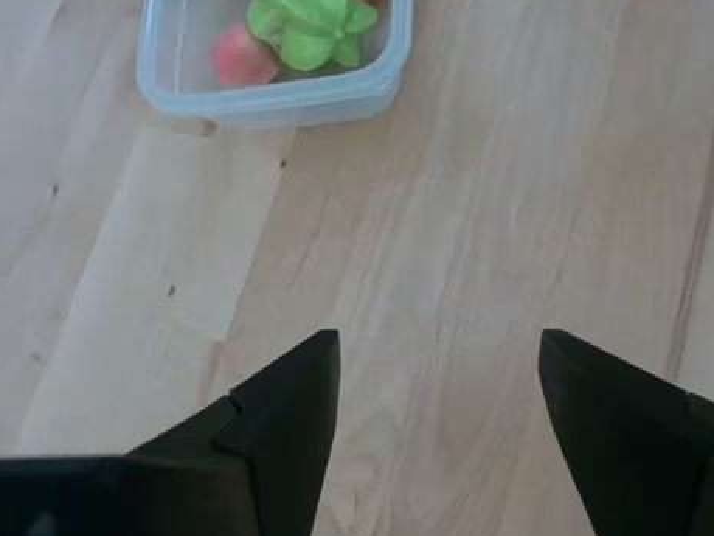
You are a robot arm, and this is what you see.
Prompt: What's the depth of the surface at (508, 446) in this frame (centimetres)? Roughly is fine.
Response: 20 centimetres

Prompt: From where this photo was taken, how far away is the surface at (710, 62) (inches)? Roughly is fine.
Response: 8 inches

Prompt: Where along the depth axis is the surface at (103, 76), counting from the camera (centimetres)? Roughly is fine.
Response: 30 centimetres

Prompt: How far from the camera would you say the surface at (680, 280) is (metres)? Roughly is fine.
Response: 0.19 metres

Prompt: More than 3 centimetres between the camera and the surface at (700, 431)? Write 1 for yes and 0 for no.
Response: 1

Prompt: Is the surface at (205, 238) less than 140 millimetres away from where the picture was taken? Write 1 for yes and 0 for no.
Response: 0

